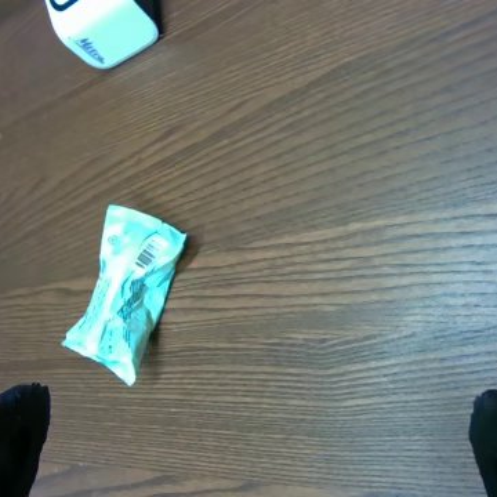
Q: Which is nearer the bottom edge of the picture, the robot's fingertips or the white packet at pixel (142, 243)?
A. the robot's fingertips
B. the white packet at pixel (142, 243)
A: A. the robot's fingertips
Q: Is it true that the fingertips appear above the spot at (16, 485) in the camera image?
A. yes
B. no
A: A. yes
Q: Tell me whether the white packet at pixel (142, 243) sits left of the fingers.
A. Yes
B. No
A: A. Yes
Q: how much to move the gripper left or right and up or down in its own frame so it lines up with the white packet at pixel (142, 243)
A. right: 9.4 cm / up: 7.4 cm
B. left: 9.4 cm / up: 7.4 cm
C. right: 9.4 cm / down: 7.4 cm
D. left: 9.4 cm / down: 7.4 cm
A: D. left: 9.4 cm / down: 7.4 cm
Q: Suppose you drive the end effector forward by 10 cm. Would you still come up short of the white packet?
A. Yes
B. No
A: A. Yes
